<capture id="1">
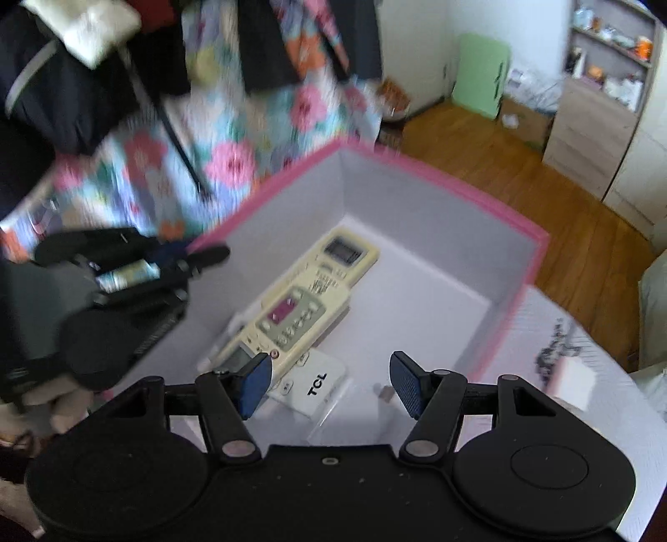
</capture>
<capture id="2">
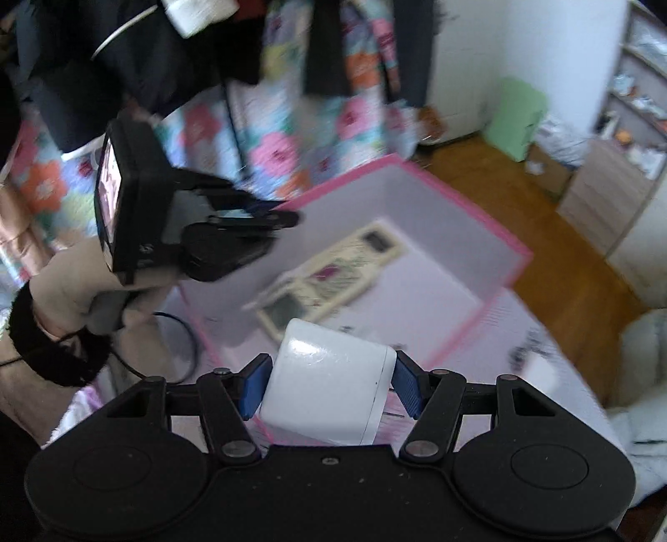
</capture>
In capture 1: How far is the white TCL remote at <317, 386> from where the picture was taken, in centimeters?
26.3 cm

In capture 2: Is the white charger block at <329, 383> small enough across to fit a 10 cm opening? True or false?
true

